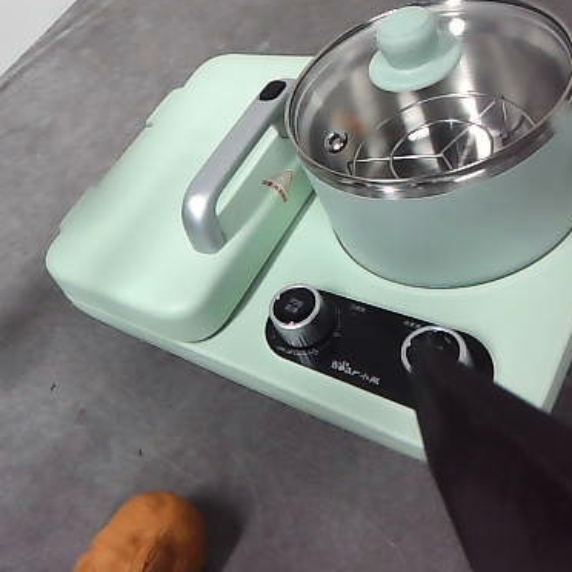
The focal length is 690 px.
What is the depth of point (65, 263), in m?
0.510
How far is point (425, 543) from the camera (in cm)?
36.3
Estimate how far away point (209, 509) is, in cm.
42.6
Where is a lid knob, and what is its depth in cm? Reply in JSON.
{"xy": [419, 53], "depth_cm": 36.5}
